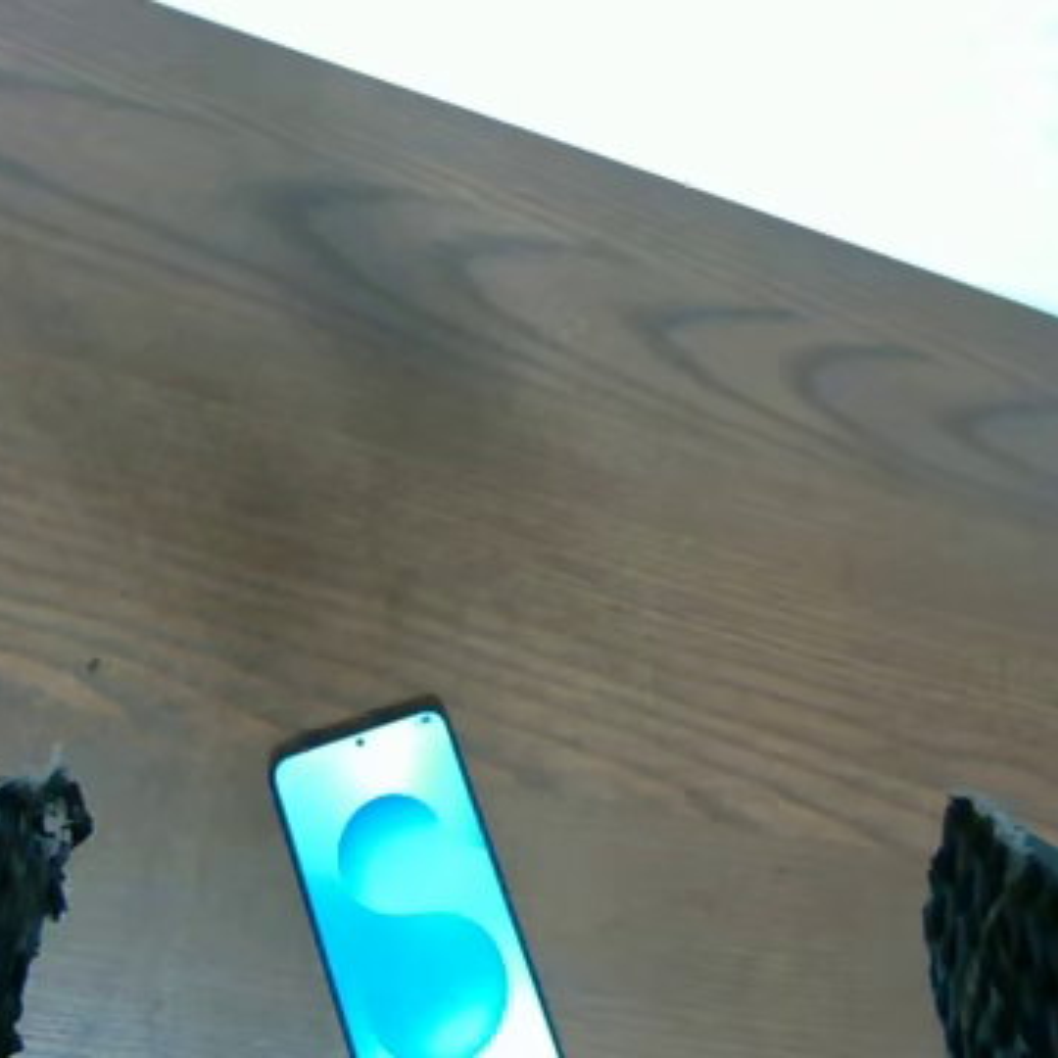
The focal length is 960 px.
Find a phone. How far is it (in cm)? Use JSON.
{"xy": [433, 985], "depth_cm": 36.2}
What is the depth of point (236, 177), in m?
0.47
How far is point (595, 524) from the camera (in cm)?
46.2
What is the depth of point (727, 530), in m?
0.48
